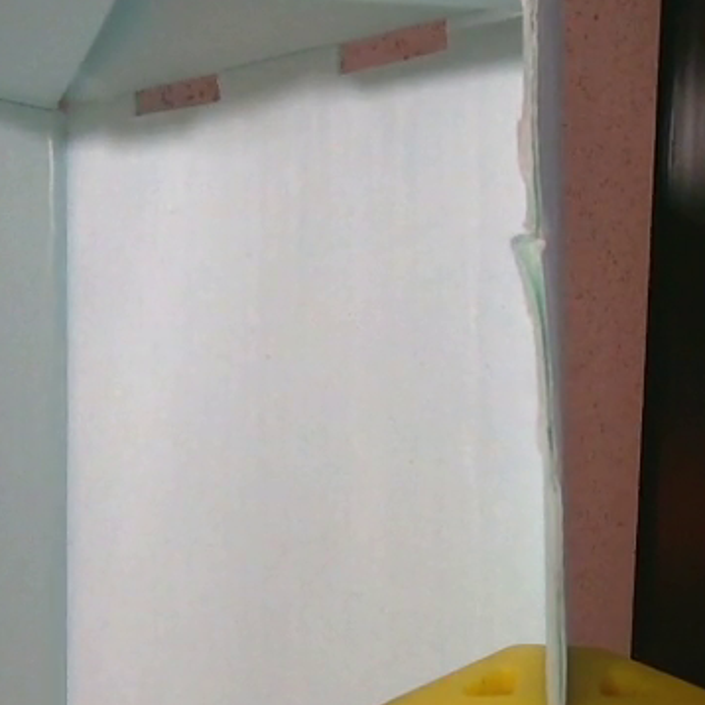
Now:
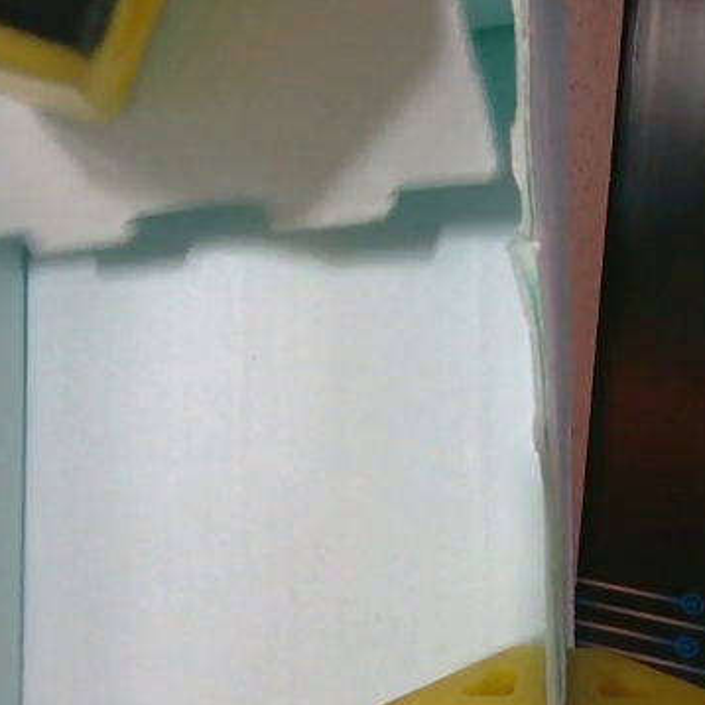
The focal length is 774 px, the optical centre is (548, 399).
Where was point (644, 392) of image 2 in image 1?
[694, 485]
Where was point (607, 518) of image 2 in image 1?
[661, 618]
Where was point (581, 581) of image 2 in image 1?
hidden
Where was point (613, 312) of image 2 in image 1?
[659, 404]
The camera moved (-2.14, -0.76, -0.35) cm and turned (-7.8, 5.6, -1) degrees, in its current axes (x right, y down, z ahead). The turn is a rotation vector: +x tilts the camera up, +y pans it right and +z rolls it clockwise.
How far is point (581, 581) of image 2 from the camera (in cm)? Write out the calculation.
In image 1: hidden, so can't triangulate
Estimated depth: about 60.9 cm
